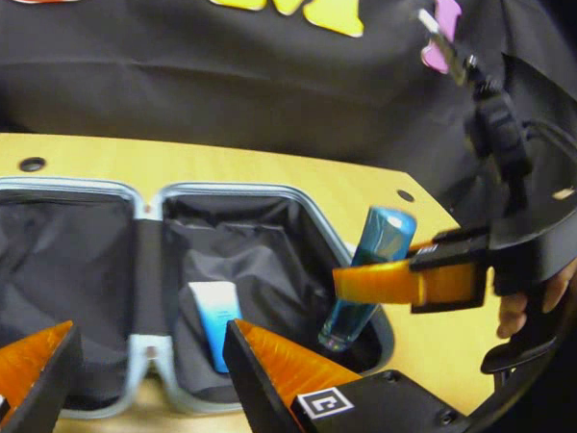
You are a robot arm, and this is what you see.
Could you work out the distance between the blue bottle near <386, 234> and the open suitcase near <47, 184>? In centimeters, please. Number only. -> 36.2
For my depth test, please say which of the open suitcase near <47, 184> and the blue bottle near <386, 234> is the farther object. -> open suitcase
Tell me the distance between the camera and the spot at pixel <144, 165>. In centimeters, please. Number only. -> 48.5
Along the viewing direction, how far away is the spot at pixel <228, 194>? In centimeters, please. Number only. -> 39.5
